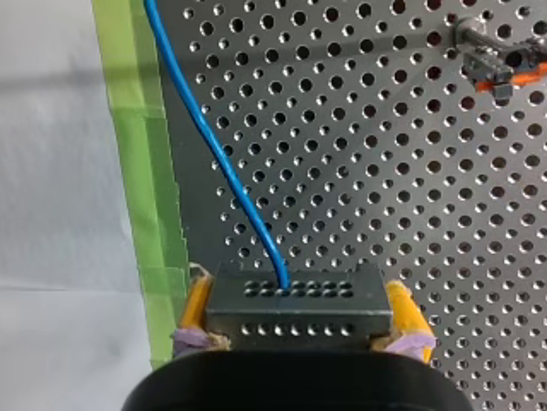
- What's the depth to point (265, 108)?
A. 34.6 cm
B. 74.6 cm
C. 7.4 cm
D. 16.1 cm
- A
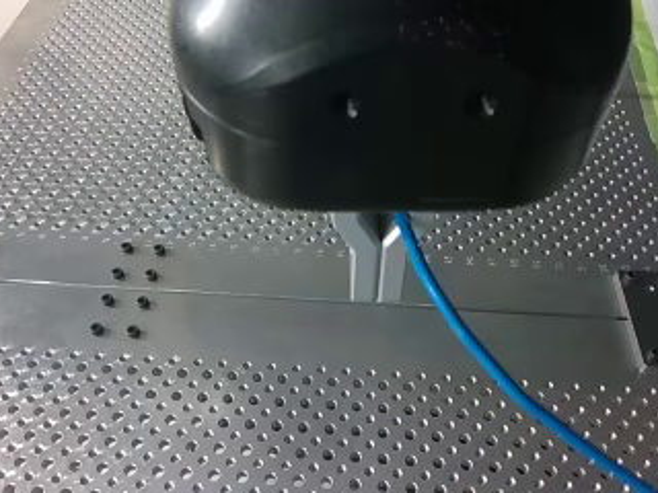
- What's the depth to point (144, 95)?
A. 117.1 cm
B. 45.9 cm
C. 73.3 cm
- C
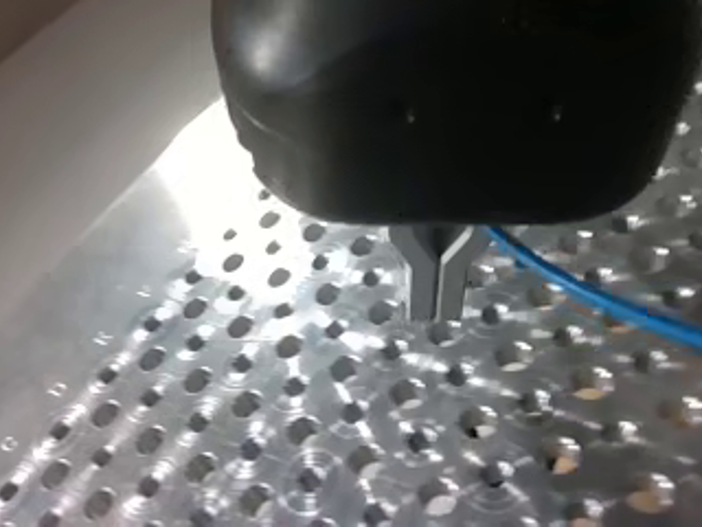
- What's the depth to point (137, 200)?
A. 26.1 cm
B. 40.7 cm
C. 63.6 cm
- A
